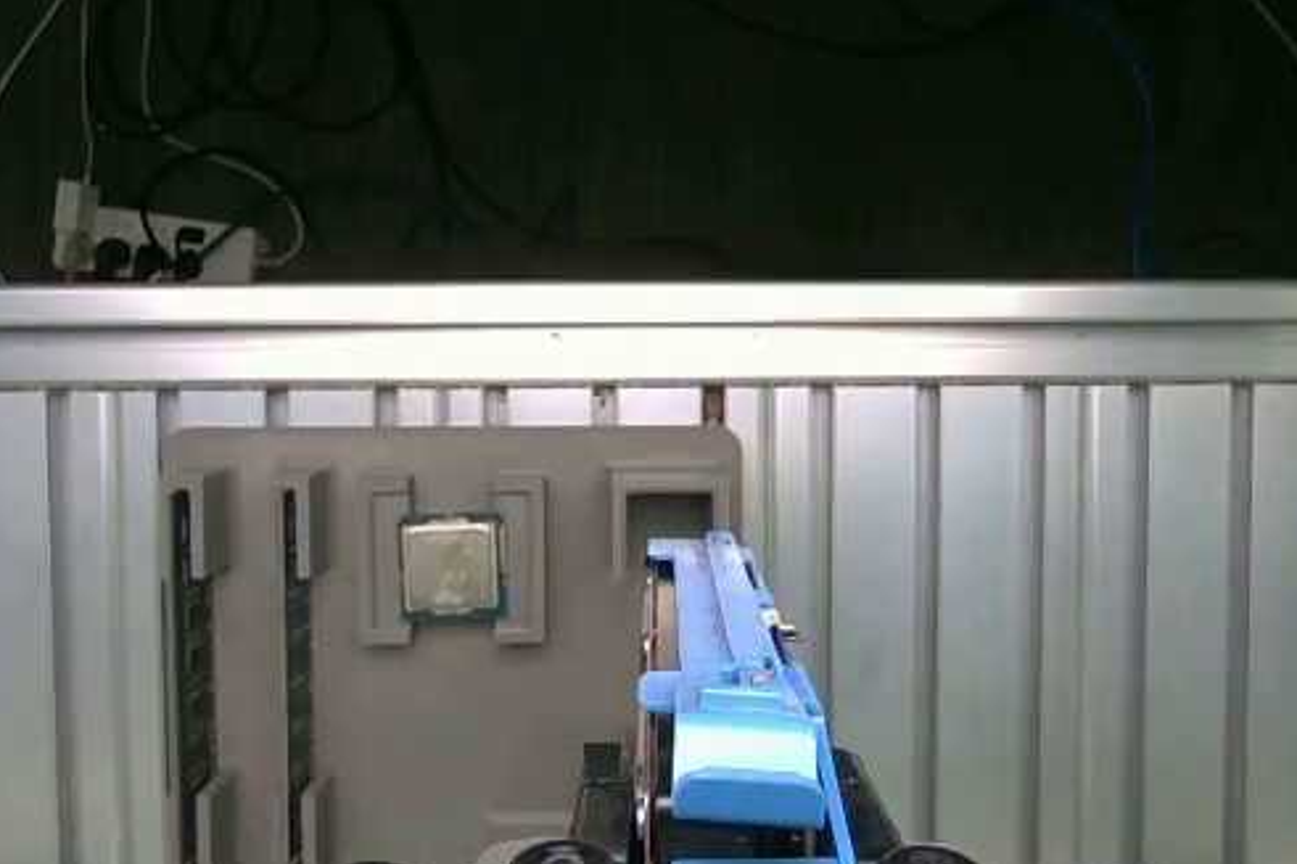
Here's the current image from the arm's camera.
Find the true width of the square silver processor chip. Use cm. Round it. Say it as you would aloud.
Three centimetres
